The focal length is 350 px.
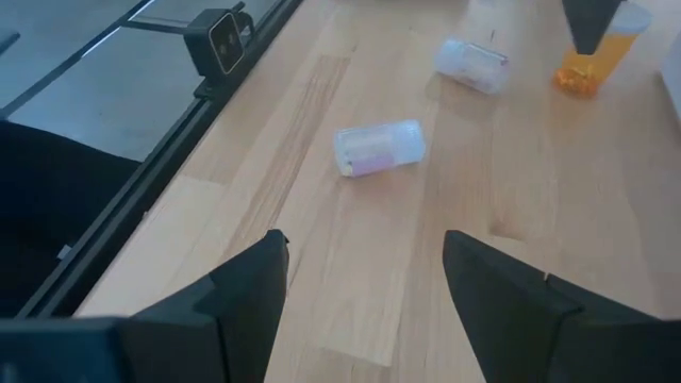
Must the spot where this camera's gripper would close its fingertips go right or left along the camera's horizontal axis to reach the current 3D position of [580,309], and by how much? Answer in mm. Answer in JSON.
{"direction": "right", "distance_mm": 32}

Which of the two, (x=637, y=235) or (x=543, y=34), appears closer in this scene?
(x=637, y=235)

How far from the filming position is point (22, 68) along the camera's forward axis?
65.57 inches

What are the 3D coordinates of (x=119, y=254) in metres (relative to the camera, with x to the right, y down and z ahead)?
(-0.140, 0.040, 0.219)

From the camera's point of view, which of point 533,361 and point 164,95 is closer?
point 533,361

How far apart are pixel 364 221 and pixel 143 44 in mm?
2019

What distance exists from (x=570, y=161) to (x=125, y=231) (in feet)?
1.049

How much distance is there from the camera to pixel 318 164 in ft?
0.860

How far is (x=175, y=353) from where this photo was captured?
4.3cm

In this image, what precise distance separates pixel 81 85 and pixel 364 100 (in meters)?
1.805

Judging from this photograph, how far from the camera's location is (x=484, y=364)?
0.279 ft

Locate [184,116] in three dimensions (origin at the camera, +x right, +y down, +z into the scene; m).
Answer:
(-0.131, -0.064, 0.293)

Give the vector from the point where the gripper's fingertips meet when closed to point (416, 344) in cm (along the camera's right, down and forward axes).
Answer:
(3.0, 6.2, 7.4)

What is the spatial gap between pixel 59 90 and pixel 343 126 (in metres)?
1.851

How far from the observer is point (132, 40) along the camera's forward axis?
1.804 metres

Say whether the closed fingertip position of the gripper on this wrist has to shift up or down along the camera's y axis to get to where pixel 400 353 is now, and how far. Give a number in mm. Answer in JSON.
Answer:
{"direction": "down", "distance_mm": 66}

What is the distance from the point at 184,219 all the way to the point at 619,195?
29.9cm

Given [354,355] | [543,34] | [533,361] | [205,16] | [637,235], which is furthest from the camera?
[543,34]

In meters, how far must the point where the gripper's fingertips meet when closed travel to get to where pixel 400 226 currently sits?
0.122

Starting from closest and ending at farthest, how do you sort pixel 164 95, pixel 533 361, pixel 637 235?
pixel 533 361 < pixel 637 235 < pixel 164 95

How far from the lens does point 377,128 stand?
0.812 ft

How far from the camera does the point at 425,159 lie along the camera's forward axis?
262mm

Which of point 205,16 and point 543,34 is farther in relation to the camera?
point 543,34

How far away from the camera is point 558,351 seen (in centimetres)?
6.1

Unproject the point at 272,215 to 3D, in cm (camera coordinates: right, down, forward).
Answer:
(-4.5, 1.6, 23.4)

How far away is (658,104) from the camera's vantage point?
11.45 inches

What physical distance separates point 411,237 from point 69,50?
222.4 cm
